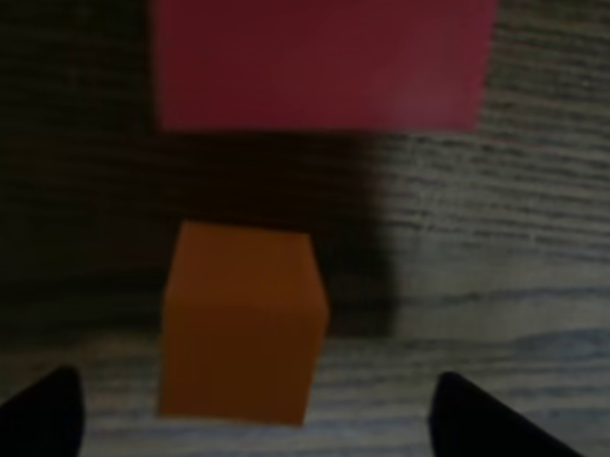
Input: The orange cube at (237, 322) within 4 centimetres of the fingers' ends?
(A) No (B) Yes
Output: (B) Yes
